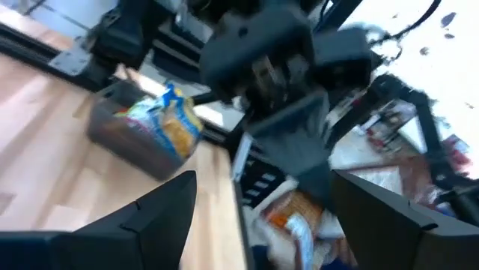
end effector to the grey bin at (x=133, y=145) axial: 0.303 m
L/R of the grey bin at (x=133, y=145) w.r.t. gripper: Left
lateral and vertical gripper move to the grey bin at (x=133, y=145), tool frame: 0.204 m left, 0.106 m down
